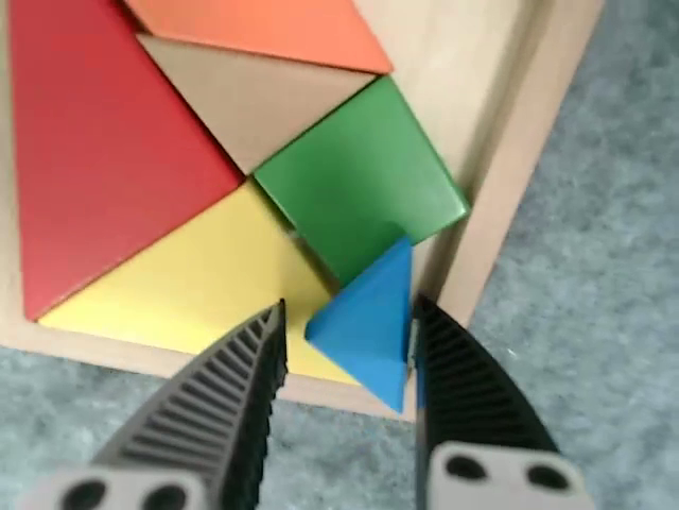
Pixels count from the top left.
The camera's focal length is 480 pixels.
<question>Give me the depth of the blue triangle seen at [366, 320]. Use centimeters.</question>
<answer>The camera is 10.3 centimeters from the blue triangle seen at [366, 320].</answer>
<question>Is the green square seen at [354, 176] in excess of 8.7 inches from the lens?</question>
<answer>No</answer>
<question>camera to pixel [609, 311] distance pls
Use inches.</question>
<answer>Looks like 4.8 inches.</answer>
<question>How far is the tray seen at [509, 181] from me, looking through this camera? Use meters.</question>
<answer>Depth: 0.099 meters.</answer>
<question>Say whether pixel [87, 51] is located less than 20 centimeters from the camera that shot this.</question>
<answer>Yes</answer>
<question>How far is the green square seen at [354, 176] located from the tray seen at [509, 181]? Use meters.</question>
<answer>It's about 0.032 meters.</answer>
